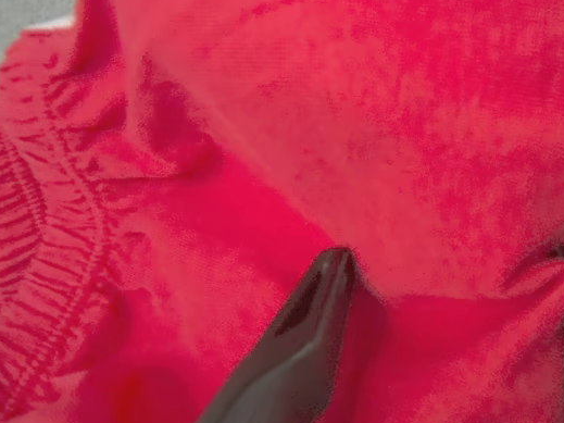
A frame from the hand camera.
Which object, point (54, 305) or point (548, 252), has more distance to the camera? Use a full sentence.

Comparing point (548, 252) and point (54, 305), the more distant object is point (54, 305).

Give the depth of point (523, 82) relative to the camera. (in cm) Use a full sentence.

Point (523, 82) has a depth from the camera of 7.9cm.

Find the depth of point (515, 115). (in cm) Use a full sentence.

Point (515, 115) lies at roughly 7.9cm from the camera.

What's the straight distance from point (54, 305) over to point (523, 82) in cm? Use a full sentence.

The 3D distance between point (54, 305) and point (523, 82) comes to 11.9cm.

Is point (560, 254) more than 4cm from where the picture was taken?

yes

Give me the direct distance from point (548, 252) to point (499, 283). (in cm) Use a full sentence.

The 3D distance between point (548, 252) and point (499, 283) comes to 1.1cm.

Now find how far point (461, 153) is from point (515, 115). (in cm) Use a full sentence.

Point (515, 115) and point (461, 153) are 1.1cm apart.

